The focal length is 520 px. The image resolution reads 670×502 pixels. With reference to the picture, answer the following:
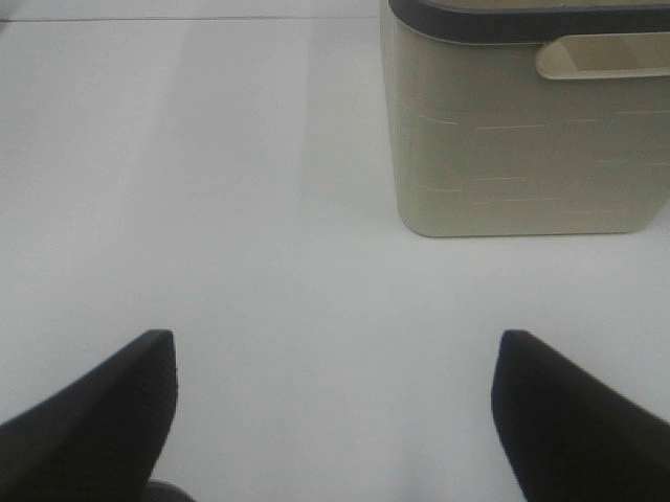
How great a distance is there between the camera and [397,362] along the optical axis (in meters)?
0.35

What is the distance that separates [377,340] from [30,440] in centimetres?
29.7

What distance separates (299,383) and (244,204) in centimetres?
16.6

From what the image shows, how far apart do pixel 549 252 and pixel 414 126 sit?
0.536 ft

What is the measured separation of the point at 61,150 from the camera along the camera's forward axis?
0.48 metres

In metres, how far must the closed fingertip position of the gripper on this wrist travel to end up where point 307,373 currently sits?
0.23

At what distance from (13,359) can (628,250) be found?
1.456 feet

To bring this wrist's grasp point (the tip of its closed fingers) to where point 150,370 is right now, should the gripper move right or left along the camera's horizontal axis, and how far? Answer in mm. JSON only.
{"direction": "left", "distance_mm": 36}

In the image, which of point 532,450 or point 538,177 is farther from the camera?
point 538,177

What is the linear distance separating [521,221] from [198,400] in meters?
0.26

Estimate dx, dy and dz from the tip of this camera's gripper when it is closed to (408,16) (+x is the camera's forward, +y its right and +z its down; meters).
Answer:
(0.142, 0.037, -0.140)

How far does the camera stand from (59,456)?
0.235 feet

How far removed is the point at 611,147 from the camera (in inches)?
12.73

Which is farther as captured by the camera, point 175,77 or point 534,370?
point 175,77

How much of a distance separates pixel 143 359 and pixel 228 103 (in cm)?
45.7

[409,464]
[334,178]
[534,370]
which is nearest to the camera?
[534,370]

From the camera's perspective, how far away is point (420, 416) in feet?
1.06

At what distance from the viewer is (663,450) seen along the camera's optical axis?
73mm

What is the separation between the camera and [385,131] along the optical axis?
0.50 m

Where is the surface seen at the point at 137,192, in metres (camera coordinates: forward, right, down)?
(0.445, -0.167, -0.034)

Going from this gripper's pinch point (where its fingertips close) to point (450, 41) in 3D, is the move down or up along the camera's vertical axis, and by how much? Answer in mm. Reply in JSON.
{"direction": "up", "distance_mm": 125}

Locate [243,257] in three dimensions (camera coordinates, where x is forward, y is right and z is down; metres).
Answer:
(0.404, -0.071, 0.019)

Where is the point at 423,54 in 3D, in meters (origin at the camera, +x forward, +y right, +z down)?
(0.273, 0.046, -0.093)

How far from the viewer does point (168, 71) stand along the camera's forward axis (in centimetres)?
55.8

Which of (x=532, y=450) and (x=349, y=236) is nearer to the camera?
(x=532, y=450)

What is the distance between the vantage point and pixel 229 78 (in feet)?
1.81

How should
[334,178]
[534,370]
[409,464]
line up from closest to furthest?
[534,370]
[409,464]
[334,178]
